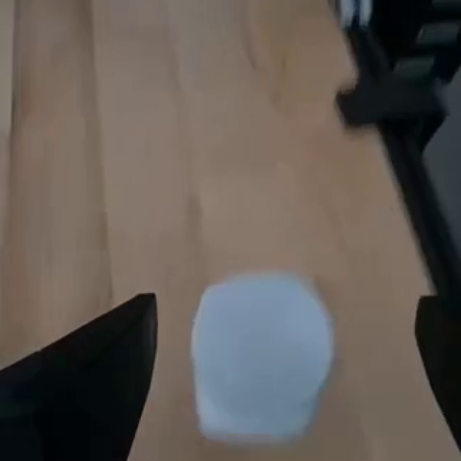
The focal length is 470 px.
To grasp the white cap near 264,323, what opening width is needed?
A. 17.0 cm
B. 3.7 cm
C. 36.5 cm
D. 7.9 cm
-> B.
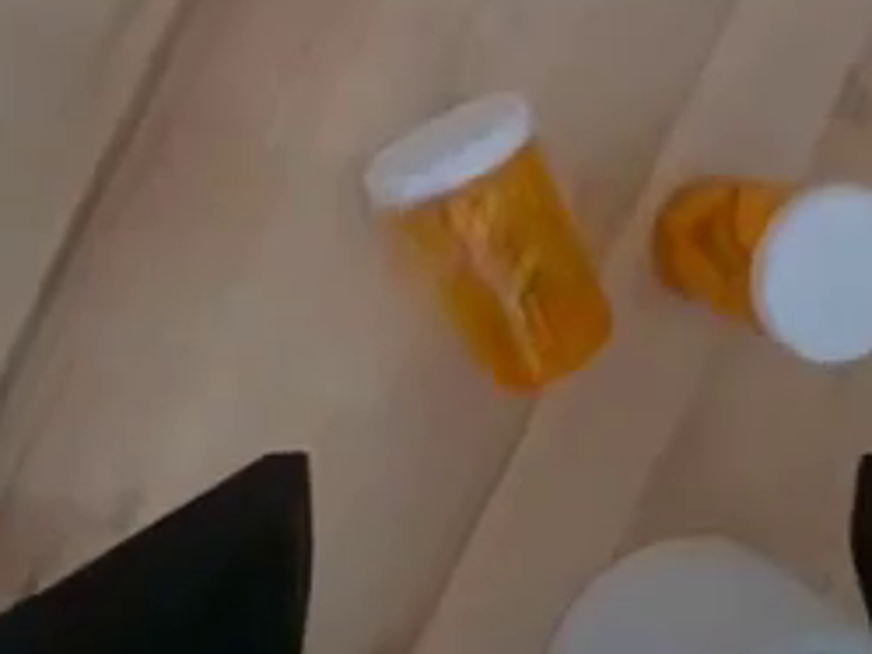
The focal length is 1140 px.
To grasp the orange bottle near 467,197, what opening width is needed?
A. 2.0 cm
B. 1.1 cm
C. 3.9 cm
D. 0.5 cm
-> C.
